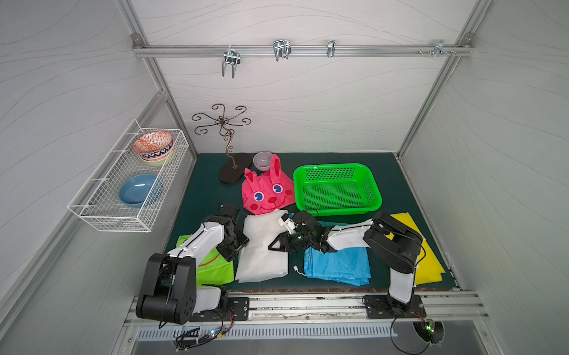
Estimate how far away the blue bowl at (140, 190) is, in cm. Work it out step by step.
Actual span ≈ 13.5 cm
Opposite edges: (118, 190), (162, 190)
Span in the image = 162 − 118 = 44 px
Focal length ≈ 220 px
Distance from the camera = focal length × actual span / span in the image = 220 × 13.5 / 44 = 67.5 cm
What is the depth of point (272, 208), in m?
0.999
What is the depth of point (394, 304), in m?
0.661
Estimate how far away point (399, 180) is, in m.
1.156
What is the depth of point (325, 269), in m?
0.817
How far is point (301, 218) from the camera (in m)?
0.713
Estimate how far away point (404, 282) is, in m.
0.569
